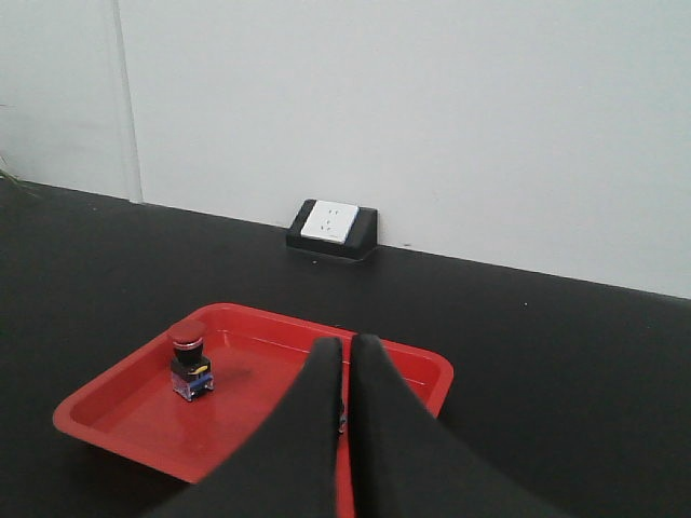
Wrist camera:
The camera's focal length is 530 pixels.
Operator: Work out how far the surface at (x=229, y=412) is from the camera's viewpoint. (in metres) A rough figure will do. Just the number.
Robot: 0.54
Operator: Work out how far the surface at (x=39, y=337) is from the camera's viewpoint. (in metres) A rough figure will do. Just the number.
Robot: 0.67
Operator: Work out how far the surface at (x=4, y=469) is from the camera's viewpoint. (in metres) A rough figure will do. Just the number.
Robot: 0.47
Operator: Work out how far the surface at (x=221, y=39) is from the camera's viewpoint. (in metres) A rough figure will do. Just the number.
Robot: 0.99
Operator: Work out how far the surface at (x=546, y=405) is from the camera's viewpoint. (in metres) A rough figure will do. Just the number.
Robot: 0.57
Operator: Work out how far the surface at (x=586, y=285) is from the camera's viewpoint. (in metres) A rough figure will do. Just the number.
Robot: 0.85
